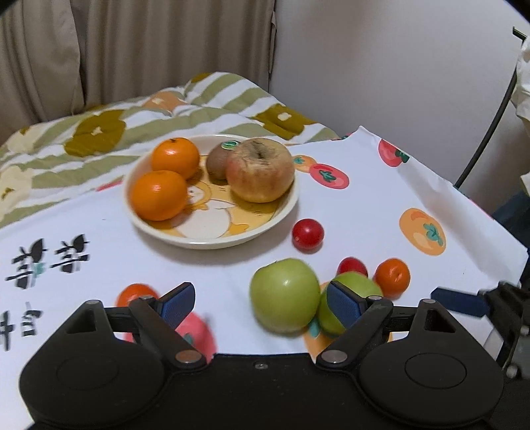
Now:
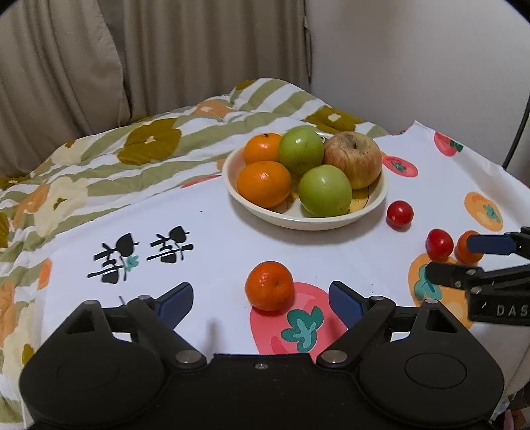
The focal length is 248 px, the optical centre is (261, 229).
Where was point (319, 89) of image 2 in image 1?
[278, 86]
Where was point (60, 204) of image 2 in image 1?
[8, 194]
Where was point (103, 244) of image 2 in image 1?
[20, 247]
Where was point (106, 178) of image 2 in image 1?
[50, 170]
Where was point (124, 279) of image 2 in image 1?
[31, 286]
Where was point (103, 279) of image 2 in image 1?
[17, 284]
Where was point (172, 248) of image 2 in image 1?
[71, 257]
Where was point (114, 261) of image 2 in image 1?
[26, 267]
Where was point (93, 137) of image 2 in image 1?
[46, 125]
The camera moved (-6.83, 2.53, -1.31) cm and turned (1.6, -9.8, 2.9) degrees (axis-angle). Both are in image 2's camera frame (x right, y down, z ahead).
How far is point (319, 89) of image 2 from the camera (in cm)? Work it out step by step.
Match in image 1: (278, 86)
Lens distortion: too large to triangulate
Depth ~ 124.3 cm
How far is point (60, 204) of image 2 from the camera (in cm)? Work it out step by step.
Match in image 1: (8, 194)
Lens distortion: too large to triangulate
Depth ~ 60.9 cm
